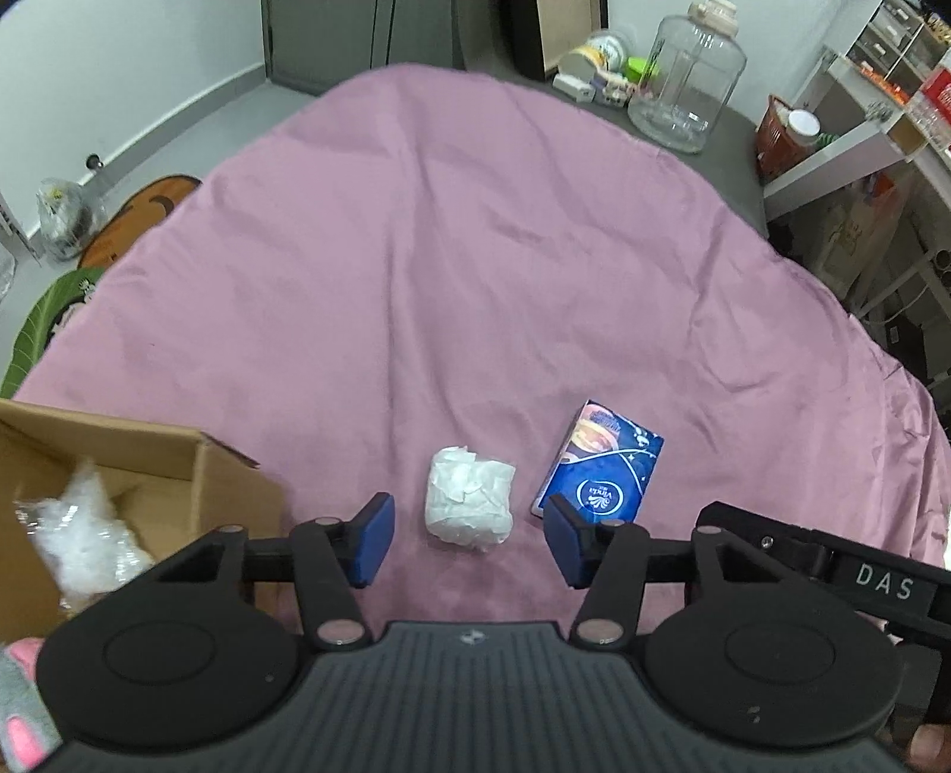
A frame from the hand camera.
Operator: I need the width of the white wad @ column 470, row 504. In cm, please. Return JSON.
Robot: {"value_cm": 3.9}
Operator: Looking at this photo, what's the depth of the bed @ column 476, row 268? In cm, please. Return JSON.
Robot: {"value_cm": 27.4}
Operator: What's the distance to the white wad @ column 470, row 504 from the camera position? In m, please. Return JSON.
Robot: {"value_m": 0.193}
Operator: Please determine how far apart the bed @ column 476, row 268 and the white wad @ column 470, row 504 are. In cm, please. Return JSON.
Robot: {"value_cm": 15.2}
